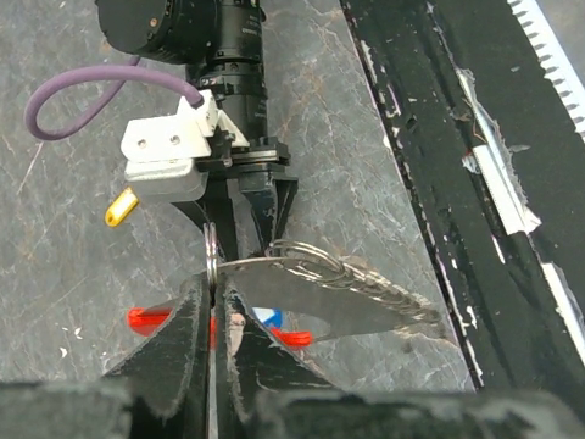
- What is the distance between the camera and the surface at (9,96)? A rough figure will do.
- The camera is 0.64 m from the surface at (9,96).
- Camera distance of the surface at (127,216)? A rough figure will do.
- Maybe 0.51 m.
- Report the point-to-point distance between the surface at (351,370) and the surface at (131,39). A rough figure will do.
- Roughly 0.27 m in a straight line.
